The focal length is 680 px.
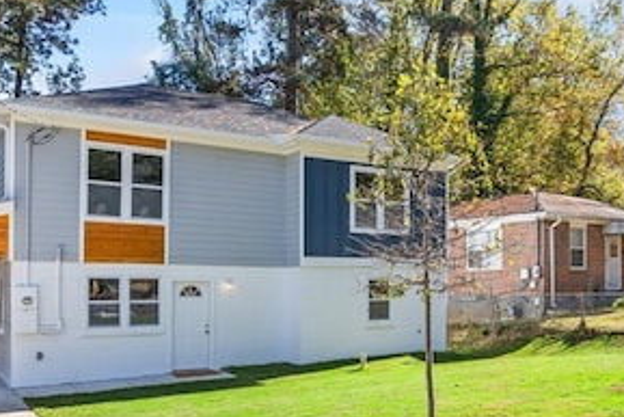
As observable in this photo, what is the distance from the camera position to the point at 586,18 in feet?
97.4

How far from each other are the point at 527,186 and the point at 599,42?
6792 mm

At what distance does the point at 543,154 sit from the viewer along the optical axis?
29.2m

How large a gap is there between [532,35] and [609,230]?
35.4 ft

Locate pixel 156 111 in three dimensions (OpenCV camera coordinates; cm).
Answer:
(-324, -201, 1508)

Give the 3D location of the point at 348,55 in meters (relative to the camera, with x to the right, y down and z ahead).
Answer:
(1.45, -5.60, 25.87)

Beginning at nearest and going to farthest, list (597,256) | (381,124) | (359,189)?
(381,124)
(359,189)
(597,256)

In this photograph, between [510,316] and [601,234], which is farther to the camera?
[601,234]

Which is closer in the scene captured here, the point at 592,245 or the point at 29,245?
the point at 29,245

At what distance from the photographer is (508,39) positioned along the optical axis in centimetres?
2958

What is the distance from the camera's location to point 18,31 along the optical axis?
20.3 meters

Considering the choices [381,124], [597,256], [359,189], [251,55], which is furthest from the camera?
[251,55]

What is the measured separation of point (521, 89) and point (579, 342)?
15.9 metres

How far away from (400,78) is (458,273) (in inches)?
92.0

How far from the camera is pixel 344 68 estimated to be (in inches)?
1022

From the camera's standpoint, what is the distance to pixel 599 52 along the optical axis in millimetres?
28659

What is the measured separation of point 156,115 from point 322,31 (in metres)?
12.1

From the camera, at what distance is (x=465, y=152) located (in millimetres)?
7580

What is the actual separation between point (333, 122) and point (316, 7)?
31.5ft

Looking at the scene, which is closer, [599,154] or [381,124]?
[381,124]

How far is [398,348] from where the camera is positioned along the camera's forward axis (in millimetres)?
16265

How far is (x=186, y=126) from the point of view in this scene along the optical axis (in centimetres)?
1445

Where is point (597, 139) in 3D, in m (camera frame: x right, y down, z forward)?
(12.97, -3.10, 30.30)
